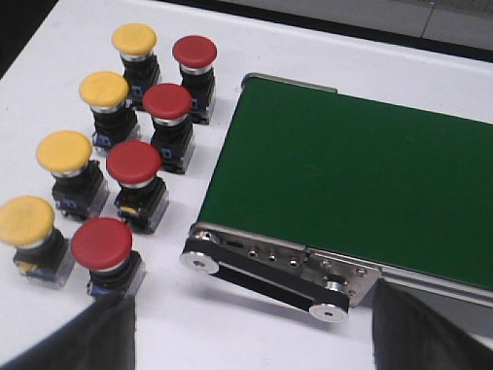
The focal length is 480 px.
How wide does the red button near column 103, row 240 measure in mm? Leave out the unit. 38
